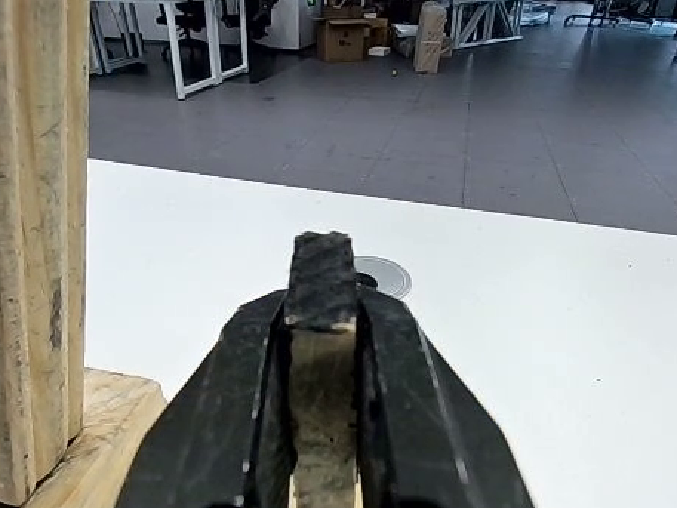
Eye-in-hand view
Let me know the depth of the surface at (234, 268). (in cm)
around 31.0 centimetres
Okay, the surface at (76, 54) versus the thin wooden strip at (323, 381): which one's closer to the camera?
the thin wooden strip at (323, 381)
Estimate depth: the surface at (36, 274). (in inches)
around 4.8 inches
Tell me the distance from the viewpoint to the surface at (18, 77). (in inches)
around 4.0 inches
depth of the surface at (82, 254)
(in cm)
around 13.3 centimetres
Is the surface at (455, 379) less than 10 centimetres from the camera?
yes
